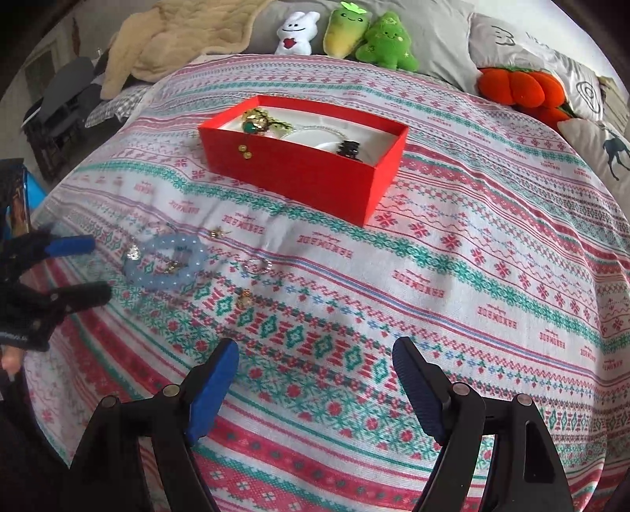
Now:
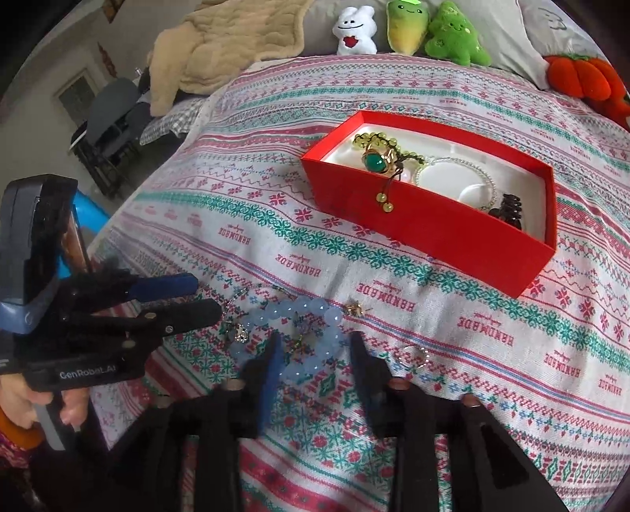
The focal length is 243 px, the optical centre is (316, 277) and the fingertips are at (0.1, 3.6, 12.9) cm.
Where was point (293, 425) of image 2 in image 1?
[156, 315]
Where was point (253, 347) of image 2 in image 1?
[142, 267]
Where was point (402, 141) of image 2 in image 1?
[282, 116]
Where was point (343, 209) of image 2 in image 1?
[226, 167]
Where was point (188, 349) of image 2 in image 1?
[96, 271]
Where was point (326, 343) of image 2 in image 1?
[195, 259]
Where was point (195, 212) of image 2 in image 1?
[119, 175]
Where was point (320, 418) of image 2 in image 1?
[175, 307]
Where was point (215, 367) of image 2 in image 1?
[112, 281]
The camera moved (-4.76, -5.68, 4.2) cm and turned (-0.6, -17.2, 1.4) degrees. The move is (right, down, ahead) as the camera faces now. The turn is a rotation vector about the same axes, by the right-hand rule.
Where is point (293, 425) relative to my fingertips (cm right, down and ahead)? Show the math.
Match in image 1: (156, 315)
Lens distortion: too large to triangulate
Depth by eye: about 11.8 cm
Right of the camera: about -1.3 cm
Down from the camera: about 8.3 cm
From the fingertips = (right, down, depth) - fingertips = (-1.3, 8.3, 11.8) - (0.1, 3.6, 12.9) = (-1.4, 4.7, -1.1) cm
Between the fingers? no
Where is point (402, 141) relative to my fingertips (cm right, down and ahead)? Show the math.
Match in image 1: (282, 116)
Lens distortion: too large to triangulate
Depth by eye: about 17.2 cm
Right of the camera: about 7.3 cm
Down from the camera: about -11.4 cm
From the fingertips = (right, down, depth) - fingertips = (7.3, -11.4, 17.2) - (0.1, 3.6, 12.9) = (7.2, -15.0, 4.3) cm
Between the fingers? no
